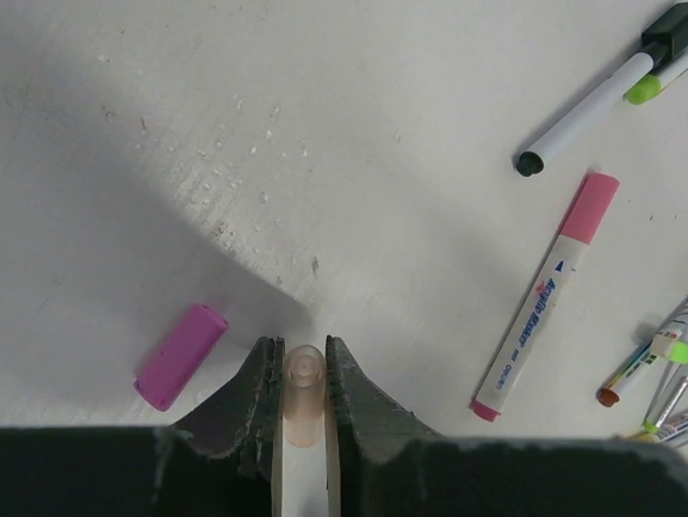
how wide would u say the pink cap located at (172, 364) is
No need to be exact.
0.01m.
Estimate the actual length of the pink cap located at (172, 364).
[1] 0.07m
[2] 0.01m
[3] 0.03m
3
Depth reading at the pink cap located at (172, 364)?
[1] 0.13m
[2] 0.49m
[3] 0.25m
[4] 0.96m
1
